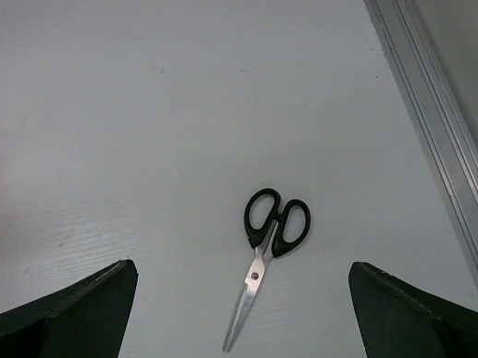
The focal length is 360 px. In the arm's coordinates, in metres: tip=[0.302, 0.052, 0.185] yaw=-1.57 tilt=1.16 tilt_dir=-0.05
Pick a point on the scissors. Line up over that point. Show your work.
Scissors: at (267, 241)
Where the gripper would land: (223, 304)
Offset right in the image ≈ 0.042 m
Offset up in the image ≈ 0.058 m
Image right, in the arm's axes = (cos(yaw), sin(yaw)) = (cos(-1.57), sin(-1.57)) = (0.001, -1.000)
Image up, in the arm's axes = (-sin(yaw), cos(yaw)) = (1.000, 0.001)
Move = offset right × image right + offset up × image up = 0.042 × (0.001, -1.000) + 0.058 × (1.000, 0.001) = (0.058, -0.042) m
Target = tip + move = (0.302, 0.052) + (0.058, -0.042) = (0.360, 0.010) m
Distance to move = √(0.058² + (-0.042)²) = 0.072 m
Lined up before moving (within 0.02 m)? 0.072 ≥ 0.02, so no
